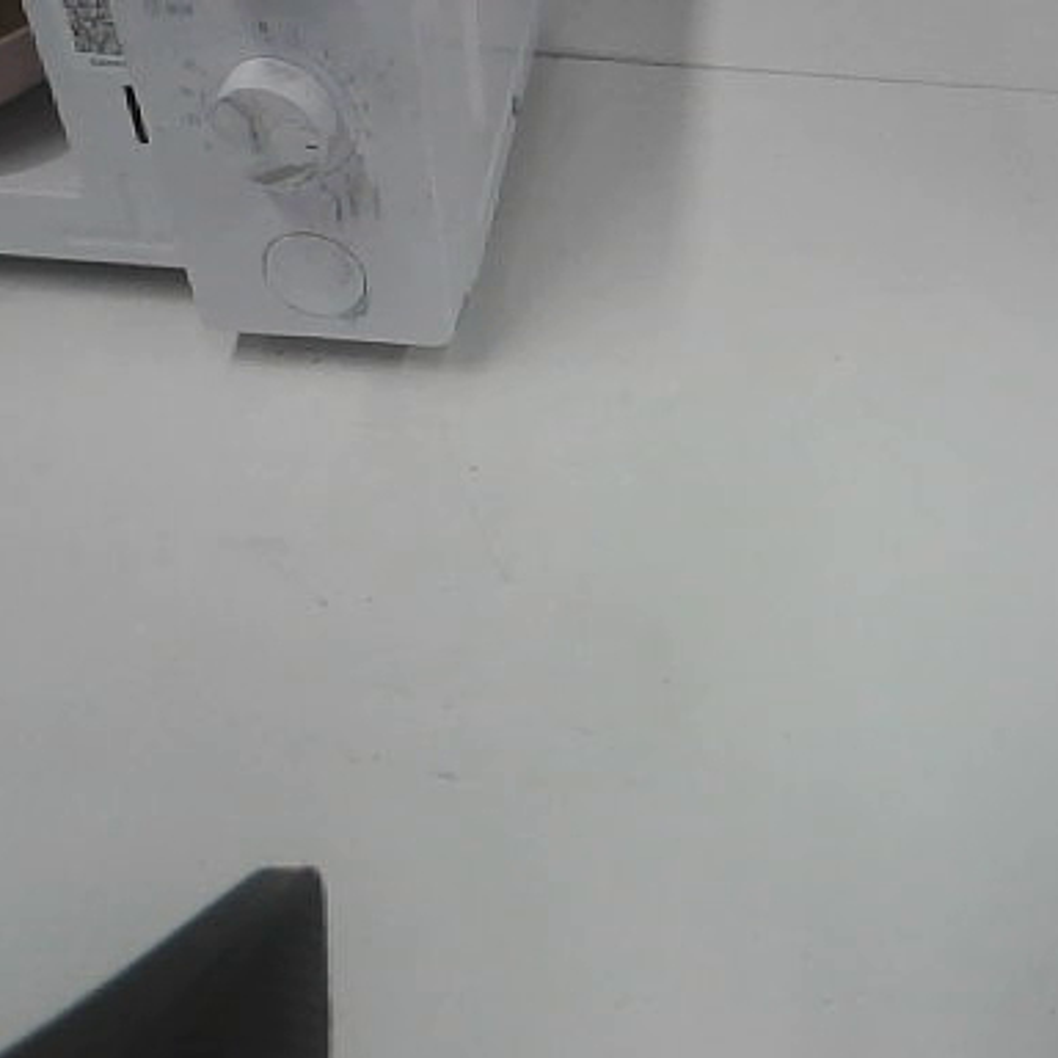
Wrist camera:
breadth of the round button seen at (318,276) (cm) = 4
